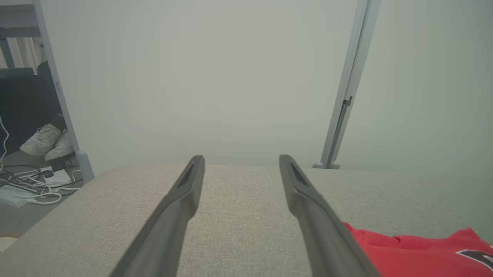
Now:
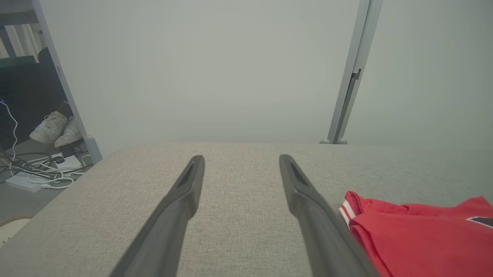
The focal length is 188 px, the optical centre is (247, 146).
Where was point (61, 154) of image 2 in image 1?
[50, 167]
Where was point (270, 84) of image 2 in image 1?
[266, 107]
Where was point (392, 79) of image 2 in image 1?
[382, 107]
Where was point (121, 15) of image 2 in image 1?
[125, 37]
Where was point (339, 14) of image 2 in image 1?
[331, 46]
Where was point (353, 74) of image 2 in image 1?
[345, 100]
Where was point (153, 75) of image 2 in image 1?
[151, 94]
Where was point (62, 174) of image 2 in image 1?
[50, 188]
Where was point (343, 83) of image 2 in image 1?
[336, 109]
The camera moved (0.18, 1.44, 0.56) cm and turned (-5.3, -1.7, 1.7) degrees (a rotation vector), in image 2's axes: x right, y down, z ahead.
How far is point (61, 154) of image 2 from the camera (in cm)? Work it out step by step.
Same point in image 1: (50, 167)
Lens distortion: too large to triangulate
Depth ≈ 99.0 cm
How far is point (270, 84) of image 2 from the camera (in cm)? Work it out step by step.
Same point in image 1: (266, 107)
Lens distortion: small
With the camera's turn undone = (266, 107) rotated by (5.3, 1.7, -1.7) degrees = (271, 88)
Shift in y = 88 − 84 = 4 px, too small to triangulate
Depth ≈ 65.3 cm
